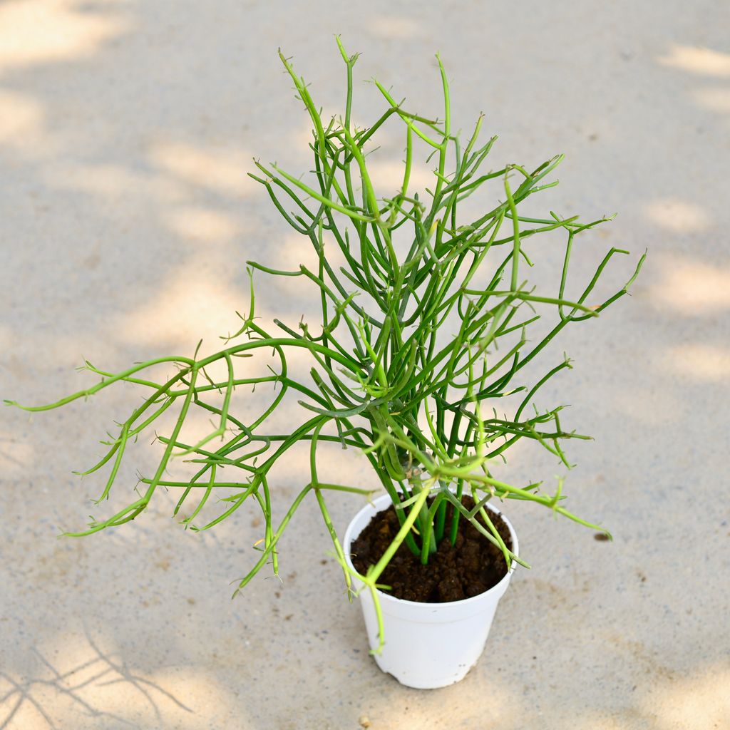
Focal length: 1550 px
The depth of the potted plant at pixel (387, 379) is 33.2 inches.
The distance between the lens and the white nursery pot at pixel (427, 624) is 36.1 inches.
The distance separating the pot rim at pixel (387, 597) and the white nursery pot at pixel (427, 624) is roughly 1.3 inches.
